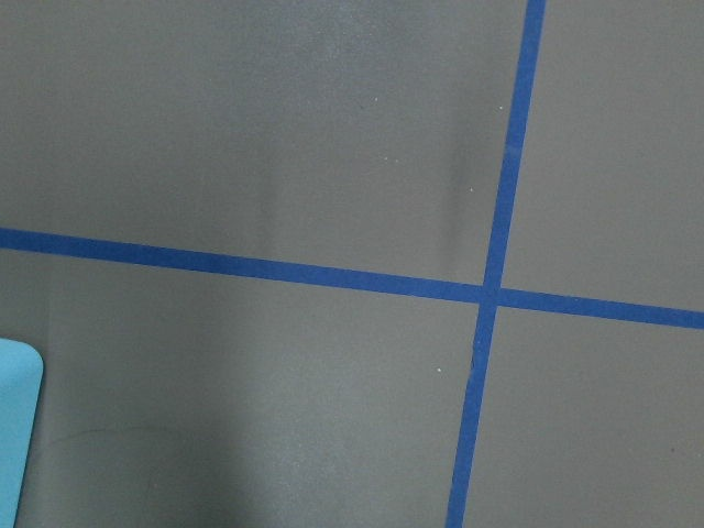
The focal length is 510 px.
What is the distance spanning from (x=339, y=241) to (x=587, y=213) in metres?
0.138

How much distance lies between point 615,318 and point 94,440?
29.1cm

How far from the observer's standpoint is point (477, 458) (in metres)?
0.287

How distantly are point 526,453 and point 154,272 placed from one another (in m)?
0.228

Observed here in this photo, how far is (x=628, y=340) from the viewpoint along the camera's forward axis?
29.0 cm

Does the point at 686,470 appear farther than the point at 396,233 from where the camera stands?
Yes

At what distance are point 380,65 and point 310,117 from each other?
1.75 inches

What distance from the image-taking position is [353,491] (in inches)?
11.08

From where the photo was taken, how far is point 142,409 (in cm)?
26.5

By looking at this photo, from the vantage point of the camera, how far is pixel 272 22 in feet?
0.830

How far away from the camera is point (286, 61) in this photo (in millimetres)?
255

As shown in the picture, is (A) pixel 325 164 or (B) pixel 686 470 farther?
(B) pixel 686 470

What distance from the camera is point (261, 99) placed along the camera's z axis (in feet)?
0.839

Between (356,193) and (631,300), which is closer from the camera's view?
(356,193)

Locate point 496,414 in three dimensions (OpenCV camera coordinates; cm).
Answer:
(8.1, 8.6, 28.6)

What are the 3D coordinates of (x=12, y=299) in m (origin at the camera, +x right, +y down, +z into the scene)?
(-0.170, 0.019, 0.253)

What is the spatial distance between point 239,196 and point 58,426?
0.151 m

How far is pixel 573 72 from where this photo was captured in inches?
10.67

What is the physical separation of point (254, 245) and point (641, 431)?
0.248 meters

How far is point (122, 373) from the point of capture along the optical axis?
26.2cm

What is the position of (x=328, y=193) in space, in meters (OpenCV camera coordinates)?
(-0.012, -0.036, 0.264)
